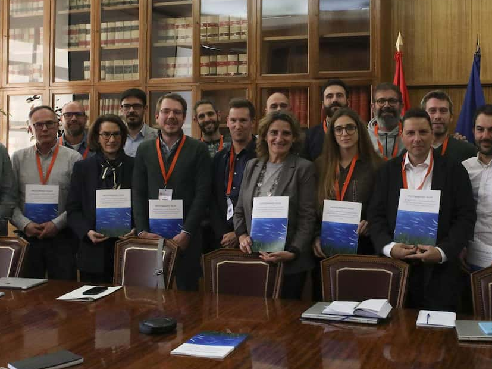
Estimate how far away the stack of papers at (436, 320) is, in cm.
204.3
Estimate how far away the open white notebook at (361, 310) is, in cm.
211.3
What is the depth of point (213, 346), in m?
1.786
